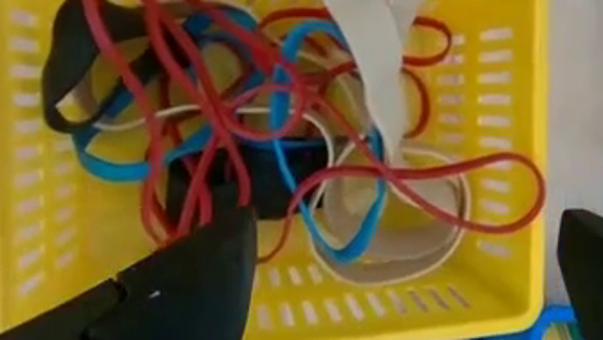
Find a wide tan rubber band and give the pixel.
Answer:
(381, 9)

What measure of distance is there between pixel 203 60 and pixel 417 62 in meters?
0.081

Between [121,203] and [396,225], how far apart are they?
95 millimetres

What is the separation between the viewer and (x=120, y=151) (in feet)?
0.633

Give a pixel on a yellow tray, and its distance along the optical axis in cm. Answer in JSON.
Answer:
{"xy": [526, 147], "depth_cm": 17.8}

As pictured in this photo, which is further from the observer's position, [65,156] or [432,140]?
[432,140]

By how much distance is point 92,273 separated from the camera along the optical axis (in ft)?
0.651

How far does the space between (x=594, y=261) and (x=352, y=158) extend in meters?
0.107

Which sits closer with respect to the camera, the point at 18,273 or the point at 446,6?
the point at 18,273

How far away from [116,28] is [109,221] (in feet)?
0.215

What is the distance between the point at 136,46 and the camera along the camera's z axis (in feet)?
0.569

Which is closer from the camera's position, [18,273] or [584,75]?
[18,273]

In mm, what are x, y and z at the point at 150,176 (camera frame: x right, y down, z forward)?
(-45, 2, 183)

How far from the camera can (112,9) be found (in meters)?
0.163

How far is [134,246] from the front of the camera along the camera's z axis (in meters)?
0.201

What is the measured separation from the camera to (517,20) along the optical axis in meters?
0.176

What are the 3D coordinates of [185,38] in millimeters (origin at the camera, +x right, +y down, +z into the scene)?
(-33, -38, 169)

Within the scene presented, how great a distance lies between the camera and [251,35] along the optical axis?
175 mm

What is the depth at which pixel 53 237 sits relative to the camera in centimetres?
17.5
